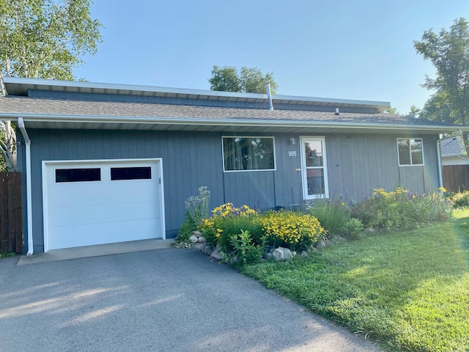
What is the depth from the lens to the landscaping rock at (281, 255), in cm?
506.6
